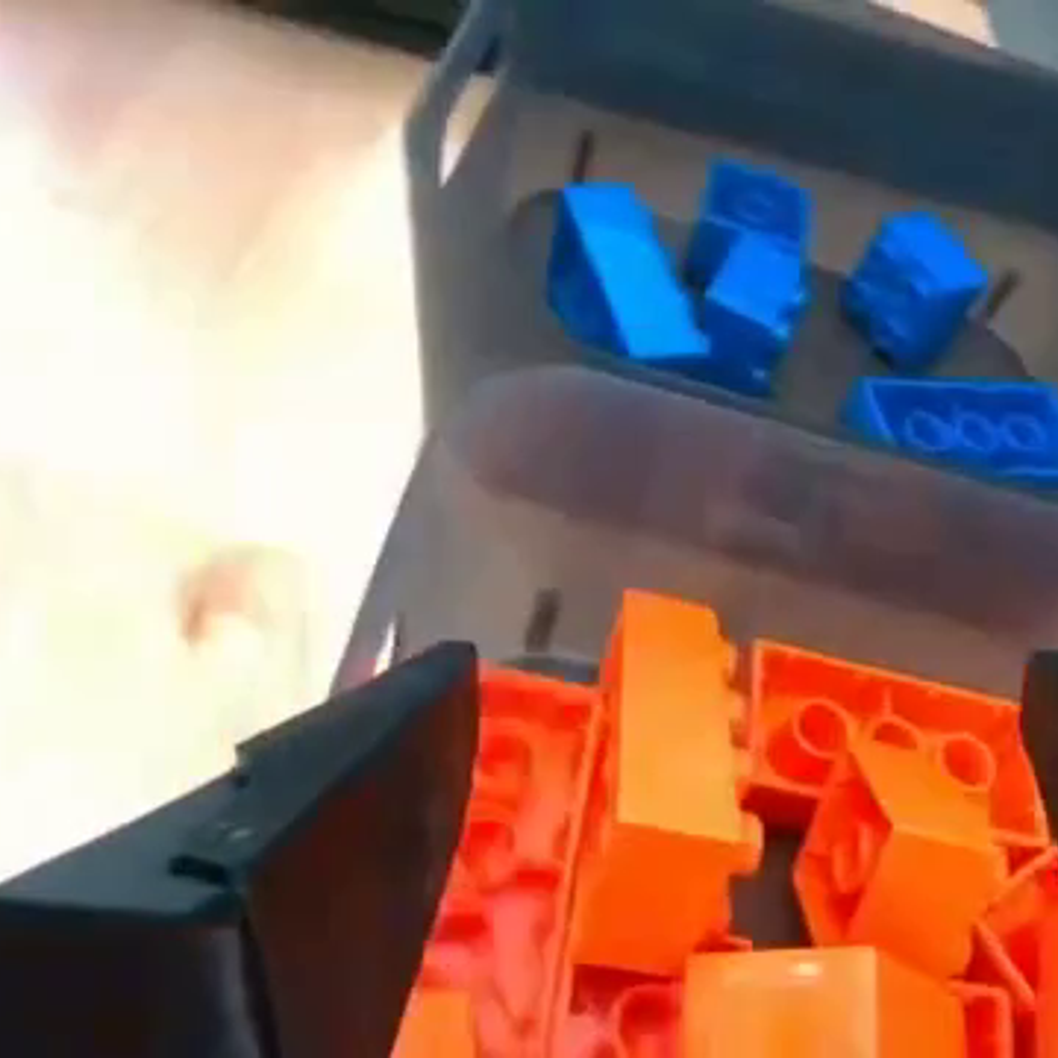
**If the camera had to face away from the orange block near <903, 856>, which way would it rotate, left or right?**
Left.

**If a spotlight crossed the photo starting at the right edge, would it light the small blue block near <915, 283> before or after lighting the centre?**
Before.

**Is there more horizontal room between the orange block near <903, 856> and the left edge of the photo than between it and the right edge?**
Yes.

